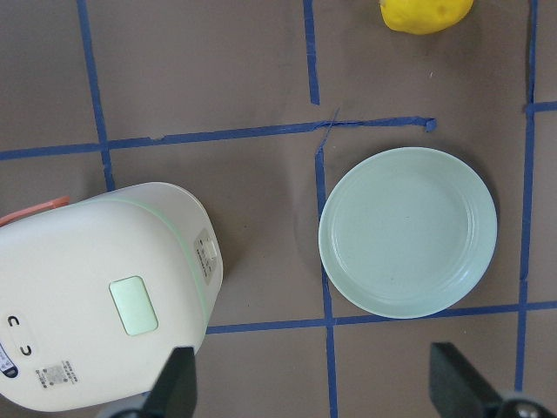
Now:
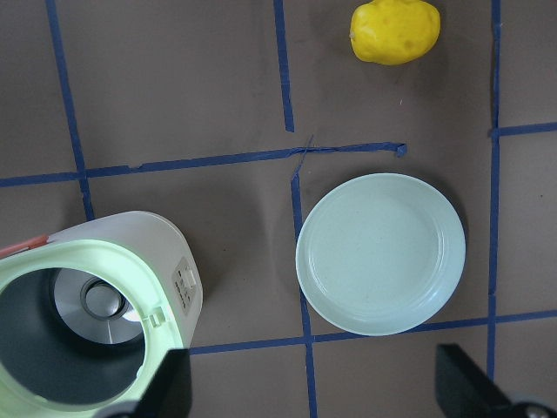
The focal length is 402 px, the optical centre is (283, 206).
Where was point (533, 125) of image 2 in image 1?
out of view
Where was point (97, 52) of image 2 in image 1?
[121, 21]
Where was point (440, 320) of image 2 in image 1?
[468, 306]
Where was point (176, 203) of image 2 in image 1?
[197, 177]
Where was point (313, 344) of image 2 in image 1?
[335, 326]
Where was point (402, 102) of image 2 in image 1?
[432, 74]
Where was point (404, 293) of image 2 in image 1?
[430, 275]
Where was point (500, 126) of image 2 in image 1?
[536, 101]
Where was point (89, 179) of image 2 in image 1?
[110, 151]
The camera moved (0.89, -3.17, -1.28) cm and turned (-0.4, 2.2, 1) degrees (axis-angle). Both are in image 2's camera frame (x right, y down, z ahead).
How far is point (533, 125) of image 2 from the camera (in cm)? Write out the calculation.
Same point in image 1: out of view, so can't triangulate
Depth ~ 46.8 cm
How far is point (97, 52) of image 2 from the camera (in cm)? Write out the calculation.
Same point in image 1: (121, 21)
Lens distortion: small
Without the rotation = (121, 21) rotated by (0.4, -2.2, -1) degrees = (99, 18)
Parallax in y = 18 - 52 = -34 px
Pixels from centre = 18 - 206 = -188 px
Depth = (focal length * move down - pixels from centre * move ahead) / parallax = (402 * (-3.17) - (-188) * (-1.28)) / (-34) = (-1274.34 - 240.64) / (-34) = -1514.98 / (-34) = 44.6 cm
